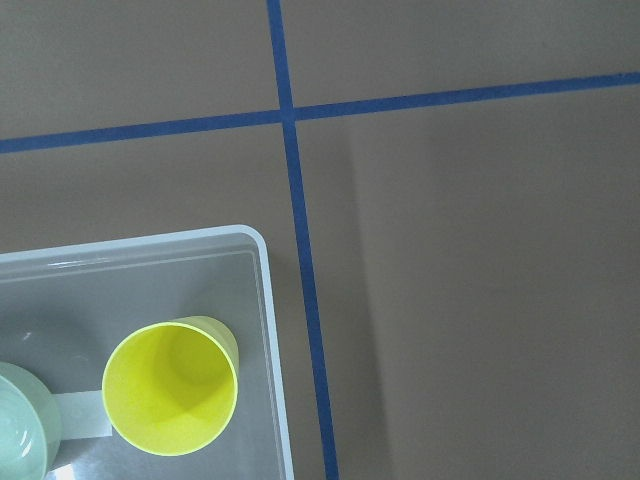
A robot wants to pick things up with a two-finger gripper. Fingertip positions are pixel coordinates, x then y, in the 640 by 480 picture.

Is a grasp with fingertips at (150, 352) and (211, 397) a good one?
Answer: No

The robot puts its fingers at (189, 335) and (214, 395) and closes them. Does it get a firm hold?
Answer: No

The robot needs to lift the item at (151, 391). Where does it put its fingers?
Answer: [[123, 331], [237, 418]]

